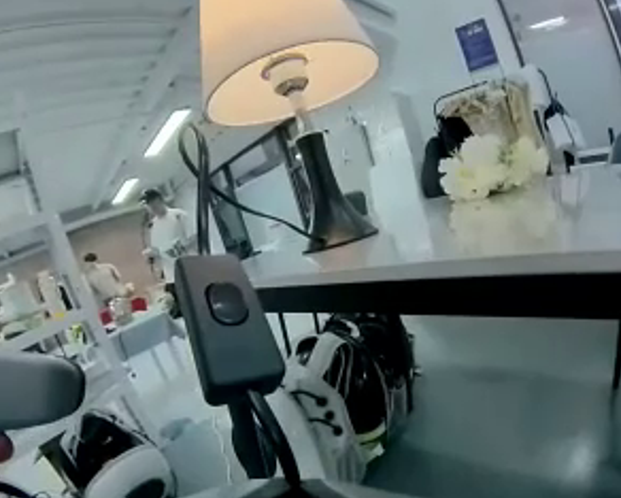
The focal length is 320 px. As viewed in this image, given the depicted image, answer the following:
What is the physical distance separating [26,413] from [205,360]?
0.204 ft

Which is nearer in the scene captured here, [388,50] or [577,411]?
[577,411]

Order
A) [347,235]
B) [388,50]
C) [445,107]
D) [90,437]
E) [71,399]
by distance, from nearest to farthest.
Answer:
1. [71,399]
2. [347,235]
3. [90,437]
4. [445,107]
5. [388,50]

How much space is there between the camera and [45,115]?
257.3cm

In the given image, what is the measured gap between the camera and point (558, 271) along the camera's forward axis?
127mm

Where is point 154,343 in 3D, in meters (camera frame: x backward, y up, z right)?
(-2.058, -0.637, -1.112)

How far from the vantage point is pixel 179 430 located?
1.366m

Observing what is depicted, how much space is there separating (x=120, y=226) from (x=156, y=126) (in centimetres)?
289.5

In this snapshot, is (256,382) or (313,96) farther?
(313,96)

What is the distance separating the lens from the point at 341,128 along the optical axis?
3499 mm

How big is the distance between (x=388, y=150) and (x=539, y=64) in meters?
1.649

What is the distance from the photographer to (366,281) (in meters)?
0.215

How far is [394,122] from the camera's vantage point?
121.30 inches

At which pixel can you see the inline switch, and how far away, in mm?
[224,326], 110 mm

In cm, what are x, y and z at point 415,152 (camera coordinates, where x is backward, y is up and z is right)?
(-305.2, 93.9, 99.2)

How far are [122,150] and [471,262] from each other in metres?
4.744

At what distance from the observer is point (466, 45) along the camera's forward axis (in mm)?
2705

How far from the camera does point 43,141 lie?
9.623ft
